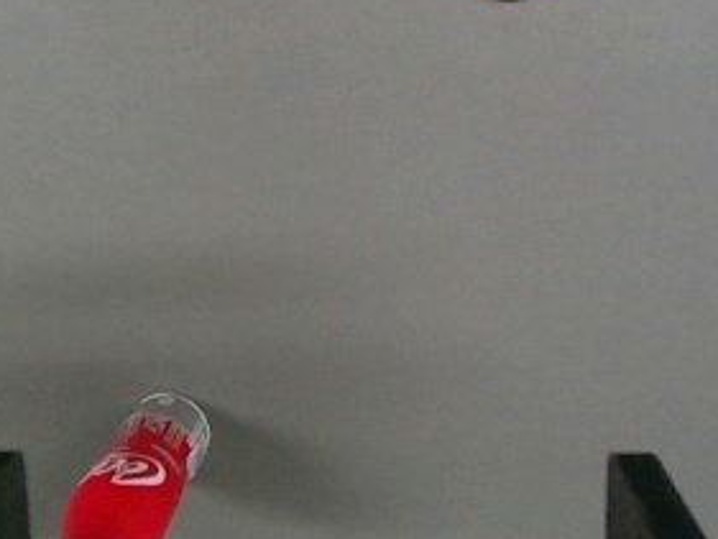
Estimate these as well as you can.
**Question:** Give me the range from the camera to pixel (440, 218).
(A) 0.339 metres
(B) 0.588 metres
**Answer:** (B) 0.588 metres

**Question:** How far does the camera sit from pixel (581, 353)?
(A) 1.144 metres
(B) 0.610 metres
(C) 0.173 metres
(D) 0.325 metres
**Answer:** (B) 0.610 metres

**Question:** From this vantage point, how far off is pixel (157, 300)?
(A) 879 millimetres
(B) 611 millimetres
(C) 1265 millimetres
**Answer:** (B) 611 millimetres

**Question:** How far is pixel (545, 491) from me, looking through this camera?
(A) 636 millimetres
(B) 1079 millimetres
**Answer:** (A) 636 millimetres

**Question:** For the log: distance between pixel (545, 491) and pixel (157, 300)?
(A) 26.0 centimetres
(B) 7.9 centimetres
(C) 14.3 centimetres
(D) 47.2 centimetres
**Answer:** (A) 26.0 centimetres

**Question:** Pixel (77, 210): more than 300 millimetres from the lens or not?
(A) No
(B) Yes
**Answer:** (B) Yes

